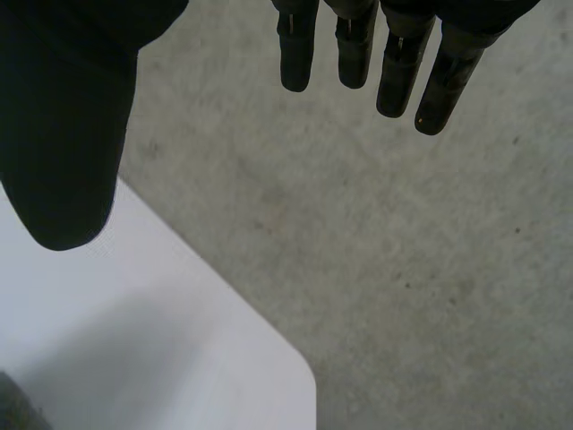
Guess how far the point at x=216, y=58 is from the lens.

51.0 centimeters

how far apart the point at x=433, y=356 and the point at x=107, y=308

48.9 centimeters

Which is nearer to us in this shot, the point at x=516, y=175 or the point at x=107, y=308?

The point at x=107, y=308

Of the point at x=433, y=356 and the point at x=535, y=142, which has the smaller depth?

The point at x=535, y=142

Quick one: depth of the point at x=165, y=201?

55.9 centimeters

